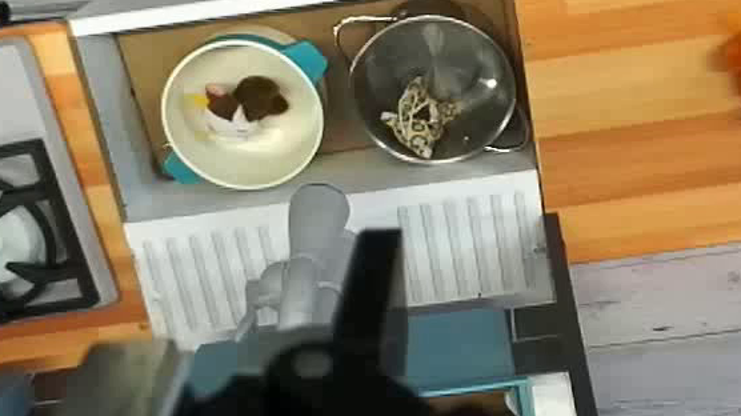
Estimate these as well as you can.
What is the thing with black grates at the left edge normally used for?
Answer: It is a stove, normally used for heating and cooking food.
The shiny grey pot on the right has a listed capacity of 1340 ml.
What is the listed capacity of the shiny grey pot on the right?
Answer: Its listed capacity is 1340 ml.
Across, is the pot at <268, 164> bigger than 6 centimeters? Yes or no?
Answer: Yes.
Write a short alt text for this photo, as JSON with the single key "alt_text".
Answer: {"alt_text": "Overhead view of a toy-like kitchen with two pots side by side, each holding a small plush-looking object, next to a stove and wooden surfaces."}
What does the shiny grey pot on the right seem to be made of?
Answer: It seems to be made of metal, probably stainless steel.
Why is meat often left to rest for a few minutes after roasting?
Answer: Resting helps the meat hold on to its juices when it is cut.
